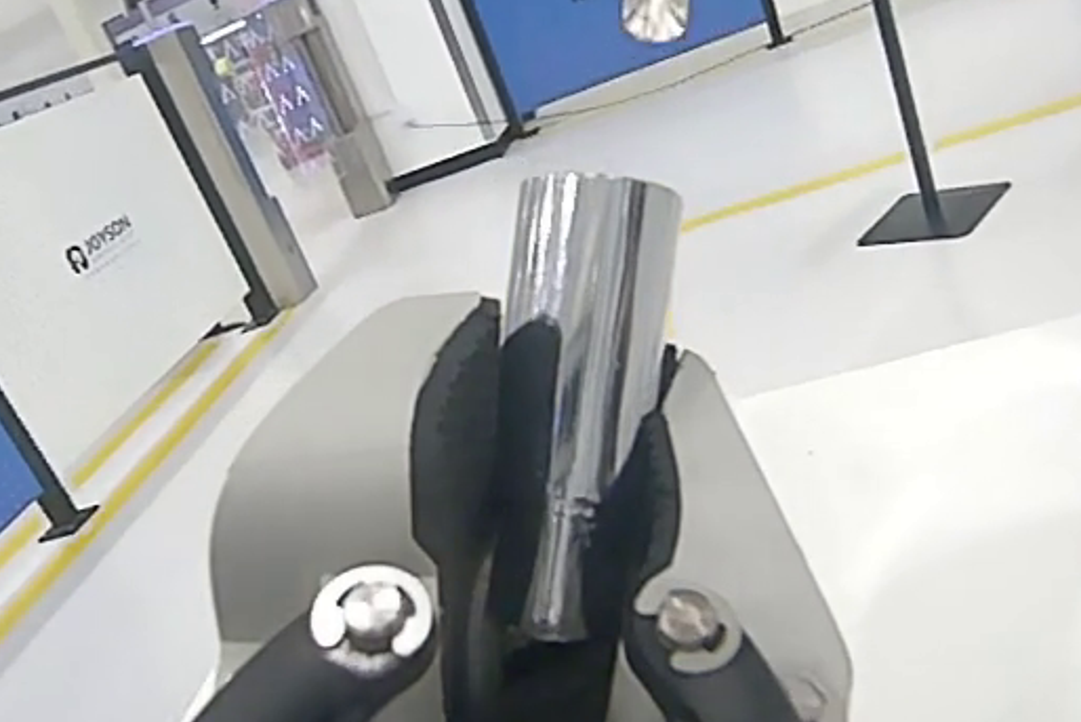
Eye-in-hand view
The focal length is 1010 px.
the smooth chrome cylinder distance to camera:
4.5 inches.
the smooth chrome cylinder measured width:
0.6 inches.
